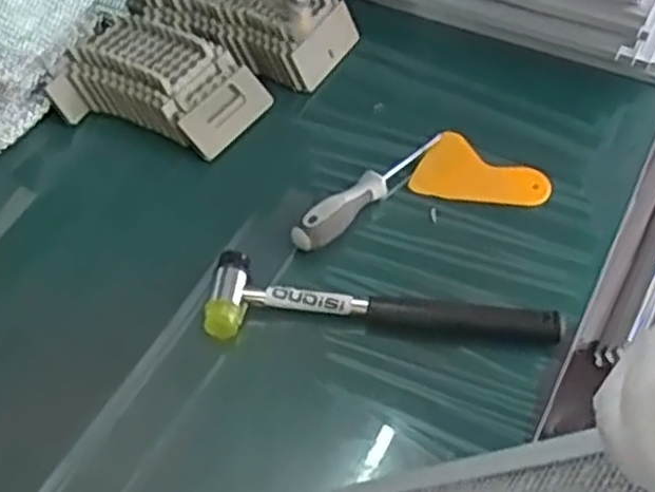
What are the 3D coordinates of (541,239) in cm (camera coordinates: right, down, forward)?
(23.7, -0.8, 91.9)

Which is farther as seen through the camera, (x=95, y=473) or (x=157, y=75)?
(x=95, y=473)

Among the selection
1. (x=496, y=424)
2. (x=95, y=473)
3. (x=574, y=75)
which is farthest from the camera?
(x=496, y=424)

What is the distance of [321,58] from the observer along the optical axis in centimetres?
72.1

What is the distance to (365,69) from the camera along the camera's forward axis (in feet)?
2.704

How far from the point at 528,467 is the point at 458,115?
0.504 metres

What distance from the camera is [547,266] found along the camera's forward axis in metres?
0.985

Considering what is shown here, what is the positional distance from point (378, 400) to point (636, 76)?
669 mm

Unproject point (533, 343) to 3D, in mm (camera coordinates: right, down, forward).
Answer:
(140, 66, 565)

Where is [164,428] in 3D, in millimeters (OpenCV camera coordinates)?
(-210, 234, 1057)

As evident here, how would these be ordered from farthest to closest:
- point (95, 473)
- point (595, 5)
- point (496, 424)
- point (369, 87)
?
point (496, 424), point (95, 473), point (369, 87), point (595, 5)

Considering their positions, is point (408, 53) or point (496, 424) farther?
point (496, 424)

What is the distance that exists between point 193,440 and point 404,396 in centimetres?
31.9

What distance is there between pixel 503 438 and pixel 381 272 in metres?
0.334

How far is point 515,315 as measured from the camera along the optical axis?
56.4cm

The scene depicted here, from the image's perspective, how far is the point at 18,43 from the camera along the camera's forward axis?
0.657 meters

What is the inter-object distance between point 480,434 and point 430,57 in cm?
62.0

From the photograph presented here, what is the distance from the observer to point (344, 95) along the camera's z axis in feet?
2.803

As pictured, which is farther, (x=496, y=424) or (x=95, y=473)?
(x=496, y=424)

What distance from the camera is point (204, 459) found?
1070mm

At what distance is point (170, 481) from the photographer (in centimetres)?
105.5

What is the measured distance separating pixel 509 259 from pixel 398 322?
1.486 feet

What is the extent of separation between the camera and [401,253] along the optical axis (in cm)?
104.0
